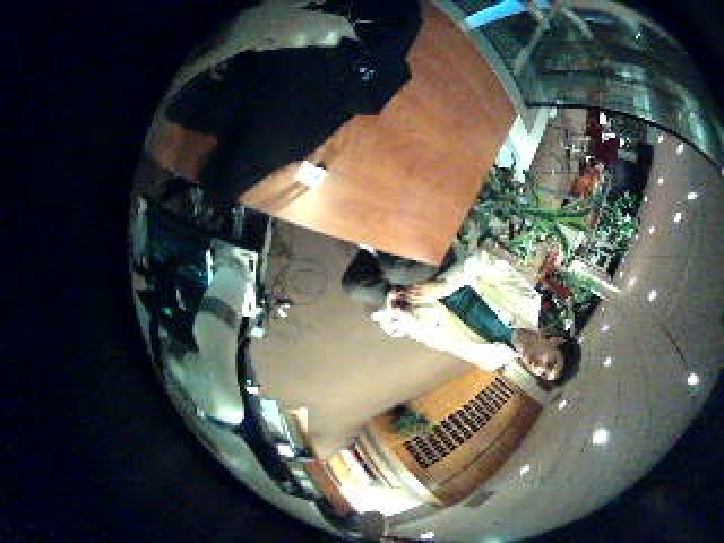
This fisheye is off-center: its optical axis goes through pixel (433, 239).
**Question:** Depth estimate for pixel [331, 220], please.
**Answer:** 29.8 centimetres

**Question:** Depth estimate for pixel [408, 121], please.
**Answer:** 30.5 centimetres

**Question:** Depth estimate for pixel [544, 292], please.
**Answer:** 489.3 centimetres

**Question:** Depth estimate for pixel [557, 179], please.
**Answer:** 293.4 centimetres

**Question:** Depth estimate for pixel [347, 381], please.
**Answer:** 158.0 centimetres

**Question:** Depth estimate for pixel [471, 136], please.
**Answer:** 41.3 centimetres

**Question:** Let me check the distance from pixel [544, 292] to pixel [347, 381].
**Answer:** 579.3 centimetres

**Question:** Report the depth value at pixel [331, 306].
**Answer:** 115.3 centimetres

